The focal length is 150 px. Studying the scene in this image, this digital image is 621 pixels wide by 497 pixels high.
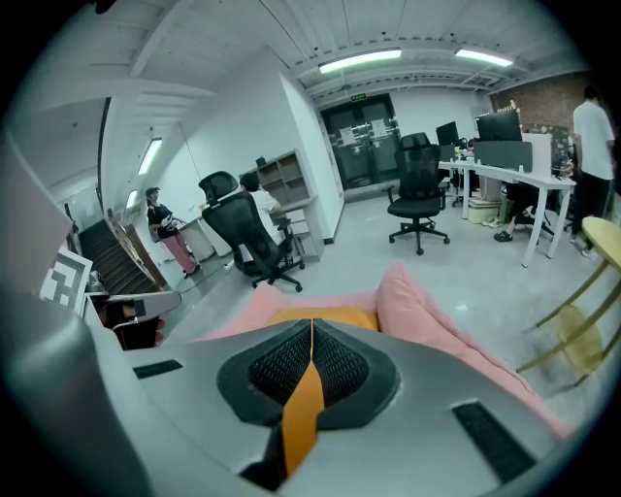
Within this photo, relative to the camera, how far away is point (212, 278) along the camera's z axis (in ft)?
5.178

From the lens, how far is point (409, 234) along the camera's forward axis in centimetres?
157.7

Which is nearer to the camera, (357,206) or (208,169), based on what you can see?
(208,169)

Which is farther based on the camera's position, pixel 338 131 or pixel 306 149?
pixel 338 131

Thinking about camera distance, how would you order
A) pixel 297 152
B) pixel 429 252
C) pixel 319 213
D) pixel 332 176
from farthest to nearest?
pixel 332 176 > pixel 319 213 > pixel 297 152 > pixel 429 252

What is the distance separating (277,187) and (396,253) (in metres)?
1.558

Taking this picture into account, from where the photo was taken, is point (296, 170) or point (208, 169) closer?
point (296, 170)

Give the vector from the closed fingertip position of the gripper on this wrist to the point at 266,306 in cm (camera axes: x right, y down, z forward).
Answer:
(-16.8, 16.5, 41.9)

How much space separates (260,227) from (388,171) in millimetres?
3759

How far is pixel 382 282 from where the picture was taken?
44.4cm

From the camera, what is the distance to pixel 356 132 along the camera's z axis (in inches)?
121.56

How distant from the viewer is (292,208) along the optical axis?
1.467 meters

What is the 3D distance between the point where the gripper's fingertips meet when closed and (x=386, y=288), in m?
0.371

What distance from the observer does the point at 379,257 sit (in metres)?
1.427

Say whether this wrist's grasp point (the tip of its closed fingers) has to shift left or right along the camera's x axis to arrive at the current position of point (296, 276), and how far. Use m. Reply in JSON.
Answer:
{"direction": "left", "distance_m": 0.168}

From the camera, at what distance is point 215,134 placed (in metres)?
1.588

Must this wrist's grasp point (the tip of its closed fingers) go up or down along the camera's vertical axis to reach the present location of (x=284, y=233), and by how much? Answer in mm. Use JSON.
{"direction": "up", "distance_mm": 193}

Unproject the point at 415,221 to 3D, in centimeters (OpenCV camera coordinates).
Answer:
(109.1, -28.6, 135.3)

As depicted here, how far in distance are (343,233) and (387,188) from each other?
3.126 feet

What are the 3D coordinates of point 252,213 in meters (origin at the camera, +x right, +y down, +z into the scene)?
(-0.416, -0.251, 0.973)

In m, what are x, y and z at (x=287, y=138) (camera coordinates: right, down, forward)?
(-0.283, -1.276, 1.452)

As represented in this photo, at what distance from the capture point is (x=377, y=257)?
143.8cm

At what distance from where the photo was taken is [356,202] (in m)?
3.468

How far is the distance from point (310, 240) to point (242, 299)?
1.019 meters

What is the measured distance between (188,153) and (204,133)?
556 millimetres

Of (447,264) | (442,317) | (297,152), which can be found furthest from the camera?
(297,152)

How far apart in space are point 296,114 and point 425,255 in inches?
83.44
